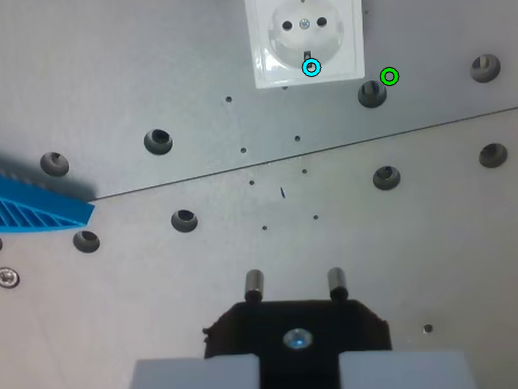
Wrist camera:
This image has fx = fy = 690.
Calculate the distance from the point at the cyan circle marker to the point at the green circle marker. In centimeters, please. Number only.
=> 7.4
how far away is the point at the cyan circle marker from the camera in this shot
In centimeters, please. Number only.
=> 37.6
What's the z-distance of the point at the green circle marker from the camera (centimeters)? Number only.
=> 42.8
